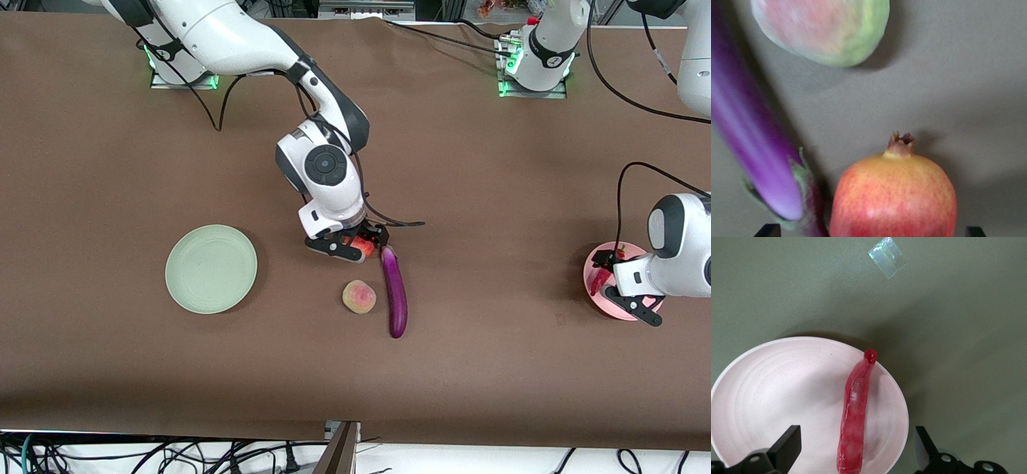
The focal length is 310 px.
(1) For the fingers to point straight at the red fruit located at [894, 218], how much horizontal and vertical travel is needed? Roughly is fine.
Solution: 0.01 m right, then 0.01 m up
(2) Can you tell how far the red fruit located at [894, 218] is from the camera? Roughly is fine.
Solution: 0.16 m
